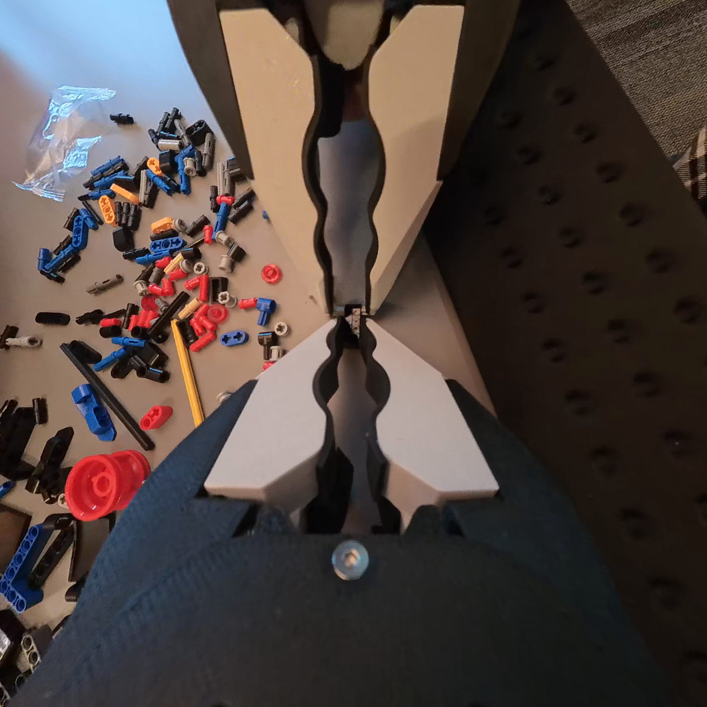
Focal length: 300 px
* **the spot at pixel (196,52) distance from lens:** 87 millimeters.
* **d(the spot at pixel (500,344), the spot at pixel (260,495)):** 109 millimeters.
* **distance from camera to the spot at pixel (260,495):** 63 millimeters.
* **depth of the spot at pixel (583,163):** 128 millimeters.
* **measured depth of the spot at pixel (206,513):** 59 millimeters.
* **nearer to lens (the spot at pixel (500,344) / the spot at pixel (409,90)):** The spot at pixel (409,90).
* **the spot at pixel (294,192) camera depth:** 108 millimeters.
